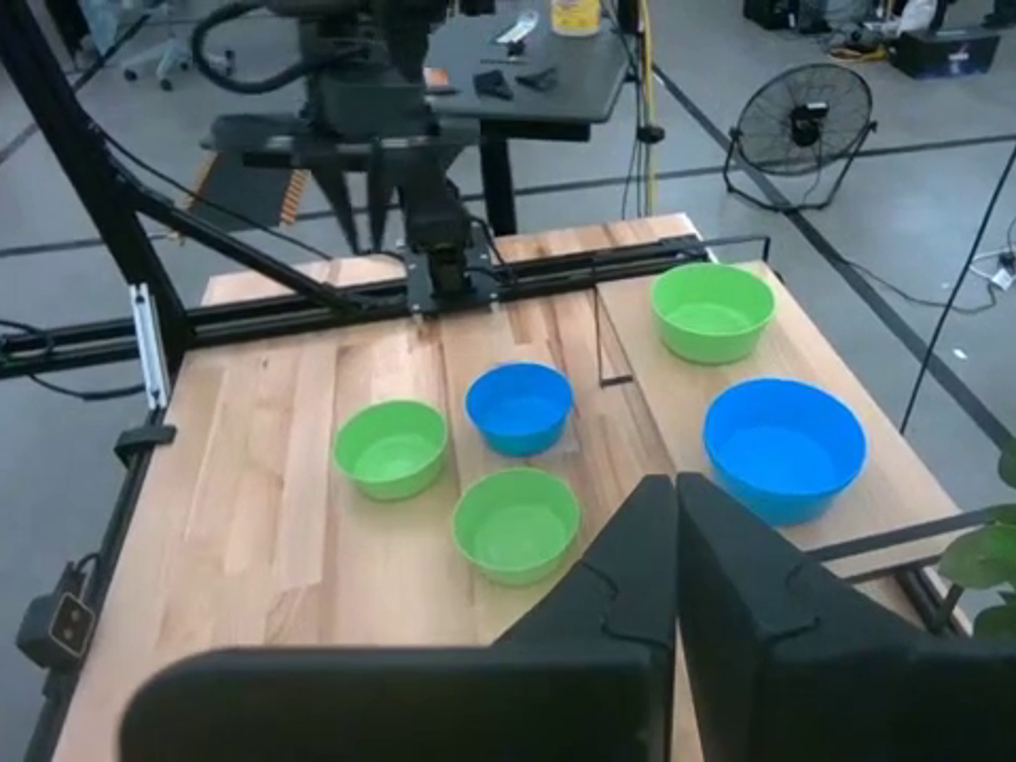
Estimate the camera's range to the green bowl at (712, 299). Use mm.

699

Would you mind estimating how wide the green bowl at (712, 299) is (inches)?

4.4

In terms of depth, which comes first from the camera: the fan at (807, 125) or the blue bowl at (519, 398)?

blue bowl

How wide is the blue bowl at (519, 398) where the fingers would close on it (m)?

0.112

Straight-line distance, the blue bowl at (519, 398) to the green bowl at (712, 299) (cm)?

26.6

